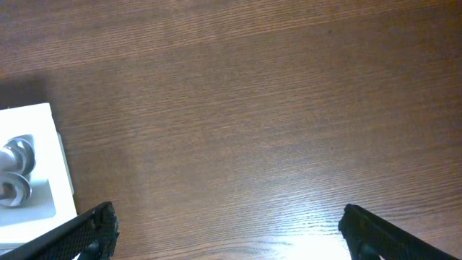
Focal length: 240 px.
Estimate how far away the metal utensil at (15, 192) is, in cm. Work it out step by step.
Actual size ≈ 3.4 cm
Endpoints: (15, 174), (15, 205)
Apparent size = 205 - 174 = 31 px
Distance from the camera = focal length * actual size / apparent size = 240 * 3.4 / 31 = 26.3 cm
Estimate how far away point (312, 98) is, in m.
0.296
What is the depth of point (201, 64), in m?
0.288
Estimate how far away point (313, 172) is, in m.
0.300
